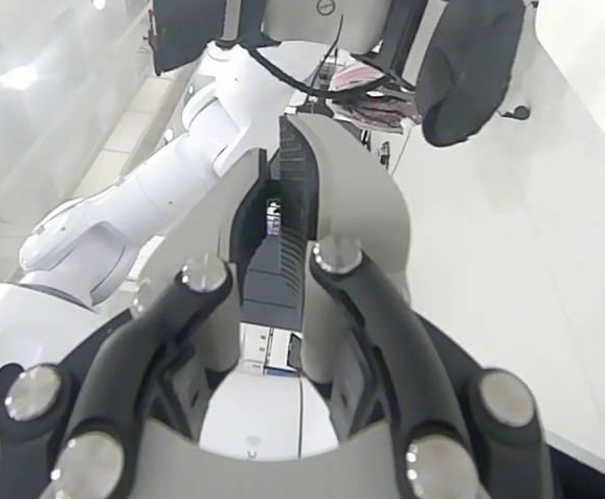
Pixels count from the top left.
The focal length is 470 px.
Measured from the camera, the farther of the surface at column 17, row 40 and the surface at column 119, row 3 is the surface at column 119, row 3.
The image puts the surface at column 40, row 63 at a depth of 5.16 meters.
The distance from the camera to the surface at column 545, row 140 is 1.82 meters.
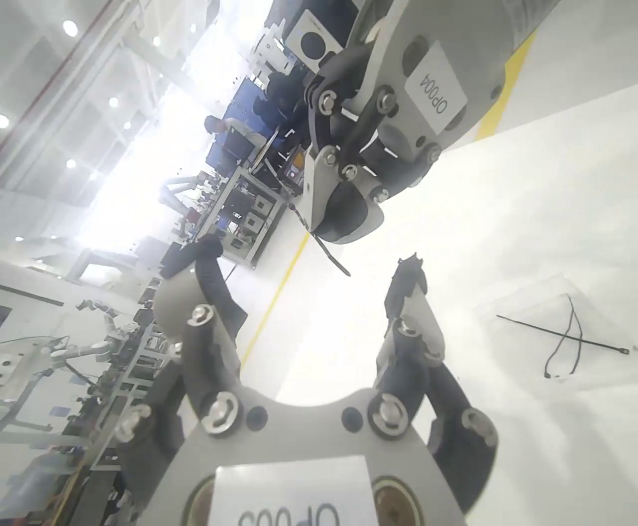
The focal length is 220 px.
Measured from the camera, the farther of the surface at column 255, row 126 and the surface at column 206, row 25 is the surface at column 206, row 25.
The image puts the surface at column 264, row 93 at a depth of 3.69 meters.
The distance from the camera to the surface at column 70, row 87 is 3.79 meters.
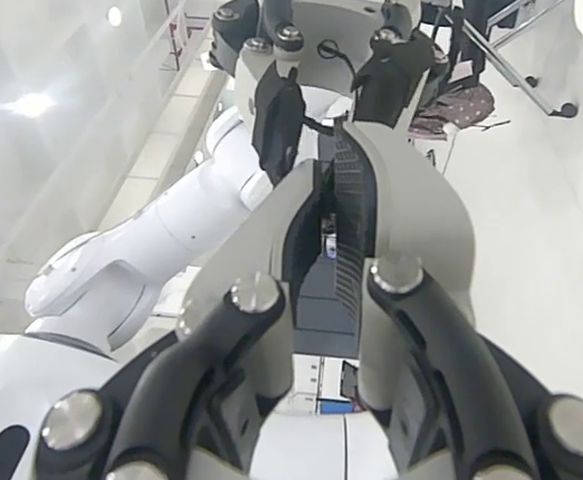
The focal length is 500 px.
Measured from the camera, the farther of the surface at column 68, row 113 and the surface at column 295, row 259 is the surface at column 68, row 113.
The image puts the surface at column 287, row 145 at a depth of 0.15 meters.
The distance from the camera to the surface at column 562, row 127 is 1.97 meters.
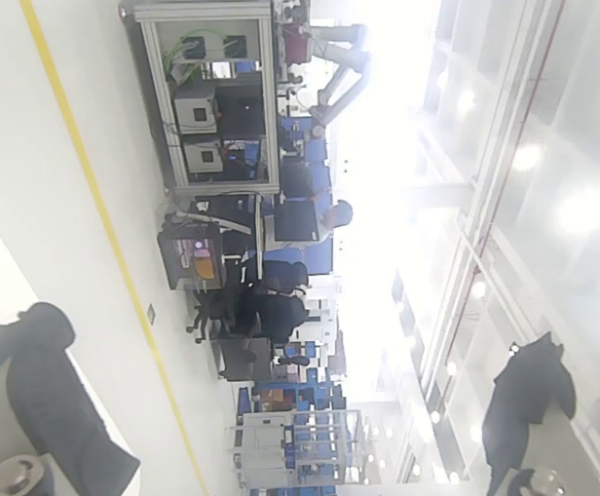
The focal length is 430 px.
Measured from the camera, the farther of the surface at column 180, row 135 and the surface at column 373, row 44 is the surface at column 373, row 44.
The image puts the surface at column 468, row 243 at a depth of 6.48 meters.
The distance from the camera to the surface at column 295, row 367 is 5.79 meters.
